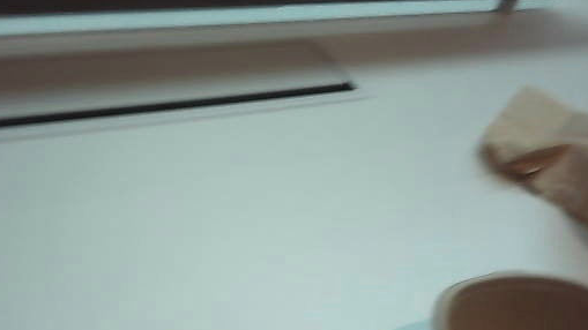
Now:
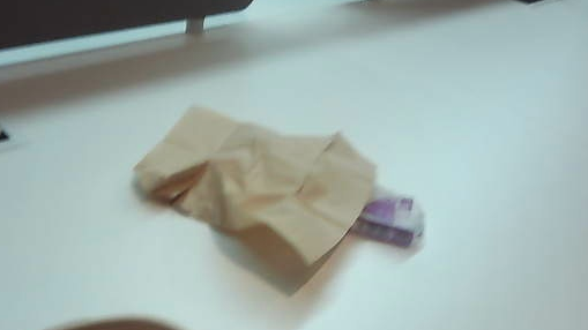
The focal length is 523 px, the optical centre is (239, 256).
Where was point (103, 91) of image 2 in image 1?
[428, 57]
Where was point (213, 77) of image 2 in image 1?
[532, 60]
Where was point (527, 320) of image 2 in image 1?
out of view
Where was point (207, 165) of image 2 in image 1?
[568, 148]
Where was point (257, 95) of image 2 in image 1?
[581, 86]
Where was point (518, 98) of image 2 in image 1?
out of view
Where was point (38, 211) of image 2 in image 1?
[396, 161]
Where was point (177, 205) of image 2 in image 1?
[528, 183]
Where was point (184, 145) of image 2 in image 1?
[523, 124]
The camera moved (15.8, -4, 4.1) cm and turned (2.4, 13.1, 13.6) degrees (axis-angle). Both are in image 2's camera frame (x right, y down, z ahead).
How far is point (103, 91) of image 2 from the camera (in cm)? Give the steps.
Same point in image 1: (428, 57)
Lens distortion: small
With the camera's turn undone = (428, 57) rotated by (-2.4, -13.1, -13.6) degrees = (255, 67)
Disparity in x = 255 − 103 = 152 px
Pixels from centre = 255 − 239 = 16 px
Depth = (focal length × move right − pixels from centre × move ahead) ÷ disparity = (523 × 15.8 − 16 × 4.1) ÷ 152 = (8263.4 − 65.6) ÷ 152 = 8197.8 ÷ 152 = 53.9 cm
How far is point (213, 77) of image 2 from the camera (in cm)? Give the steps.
Same point in image 1: (532, 60)
Lens distortion: small
With the camera's turn undone = (532, 60) rotated by (-2.4, -13.1, -13.6) degrees = (344, 56)
Disparity in x = 344 − 213 = 131 px
Pixels from centre = 344 − 239 = 105 px
Depth = (focal length × move right − pixels from centre × move ahead) ÷ disparity = (523 × 15.8 − 105 × 4.1) ÷ 131 = (8263.4 − 430.5) ÷ 131 = 7832.9 ÷ 131 = 59.8 cm
